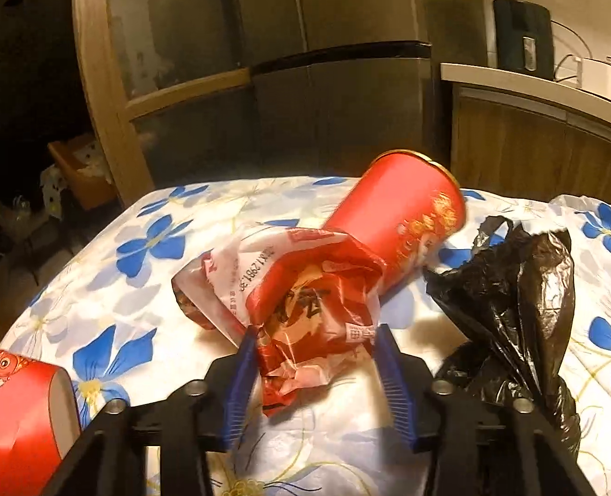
Can you tell how far point 95,306 is from the camera?
About 7.4 in.
point 89,345 further from lens than the crumpled red-and-white snack wrapper near 310,304
Return a boolean.
True
What's the z-distance of the black plastic bag near 518,304 from the camera?
About 3.3 in.
What's the length of the vector from the crumpled red-and-white snack wrapper near 310,304 to the black plastic bag near 518,304?
About 3.2 in.
Give me the range from the camera to point 225,33.
About 35.3 in.
How far do you reckon point 89,345 is from point 416,474?
About 8.5 in.
